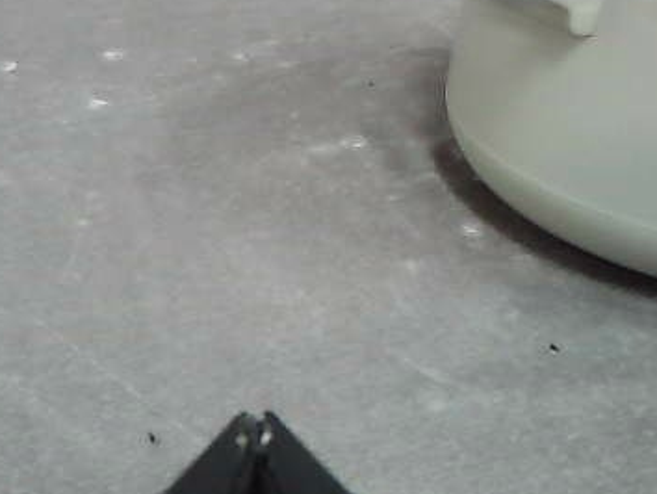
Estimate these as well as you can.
**Question:** Of the spot at pixel (522,127) and the spot at pixel (544,457), which is a longer way from the camera?
**Answer:** spot at pixel (522,127)

**Question:** What distance is the pot located at (650,103) from the camera at, in centimetres?
**Answer:** 28.8

**Question:** Depth of the spot at pixel (617,353) from the viewer, in centimetres?
**Answer:** 30.8

**Question:** Which one is farther, camera-wise: the spot at pixel (301,312) or the spot at pixel (286,474)?
**Answer:** spot at pixel (301,312)

